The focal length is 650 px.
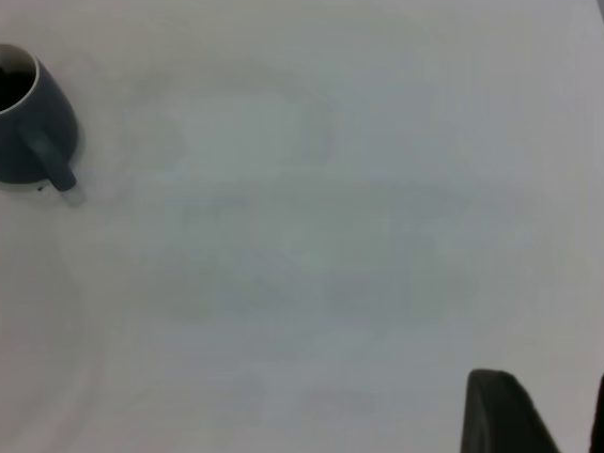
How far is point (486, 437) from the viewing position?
0.10m

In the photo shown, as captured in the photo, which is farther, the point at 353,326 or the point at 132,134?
the point at 132,134

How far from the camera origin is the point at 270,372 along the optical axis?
18.81 inches

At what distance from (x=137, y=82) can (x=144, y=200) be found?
131 millimetres

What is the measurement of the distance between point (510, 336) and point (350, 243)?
14.3cm

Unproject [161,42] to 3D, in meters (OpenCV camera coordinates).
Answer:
(-0.136, -0.180, 0.638)

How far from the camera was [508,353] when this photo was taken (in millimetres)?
491

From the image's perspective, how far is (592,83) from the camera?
0.63 metres

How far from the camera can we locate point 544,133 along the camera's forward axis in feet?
1.95

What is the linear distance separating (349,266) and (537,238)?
0.518ft

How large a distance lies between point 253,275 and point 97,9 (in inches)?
13.23

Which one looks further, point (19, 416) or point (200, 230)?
point (200, 230)

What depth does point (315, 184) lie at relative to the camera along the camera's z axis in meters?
0.56

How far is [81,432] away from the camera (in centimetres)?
45.3

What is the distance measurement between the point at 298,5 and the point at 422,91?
0.16 metres

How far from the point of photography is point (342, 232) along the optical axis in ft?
1.77

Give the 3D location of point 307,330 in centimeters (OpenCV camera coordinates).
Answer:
(0.4, 8.0, 49.5)

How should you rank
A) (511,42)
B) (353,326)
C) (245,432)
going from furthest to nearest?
(511,42) > (353,326) > (245,432)

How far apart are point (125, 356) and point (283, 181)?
0.642ft

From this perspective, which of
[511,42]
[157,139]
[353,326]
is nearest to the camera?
[353,326]

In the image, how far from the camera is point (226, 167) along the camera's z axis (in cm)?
56.8

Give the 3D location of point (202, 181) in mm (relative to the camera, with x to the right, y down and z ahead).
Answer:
(-86, -39, 560)

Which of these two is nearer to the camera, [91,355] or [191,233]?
[91,355]
